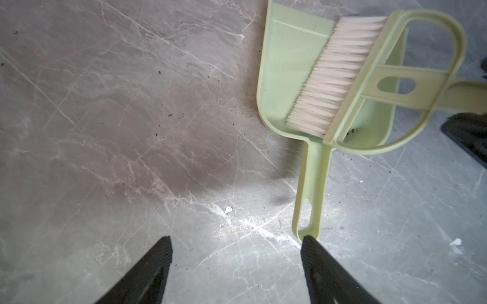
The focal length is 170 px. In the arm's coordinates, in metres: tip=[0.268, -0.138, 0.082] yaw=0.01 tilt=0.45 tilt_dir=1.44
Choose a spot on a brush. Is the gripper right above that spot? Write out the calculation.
Brush: pixel (335, 71)
Where the gripper would land: (231, 203)
Error right in the image ≈ 0.093 m
Error up in the image ≈ 0.115 m
Image right, in the arm's axes = (cos(yaw), sin(yaw)) = (cos(0.01), sin(0.01)) = (1.000, 0.010)
Image up, in the arm's axes = (-sin(yaw), cos(yaw)) = (-0.010, 1.000)
Move = error right × image right + error up × image up = 0.093 × (1.000, 0.010) + 0.115 × (-0.010, 1.000) = (0.092, 0.116) m
Target = tip + move = (0.268, -0.138) + (0.092, 0.116) = (0.360, -0.022) m
Length of the move = √(0.092² + 0.116²) = 0.148 m
Lined up (within 0.02 m)? 0.148 ≥ 0.02, so no
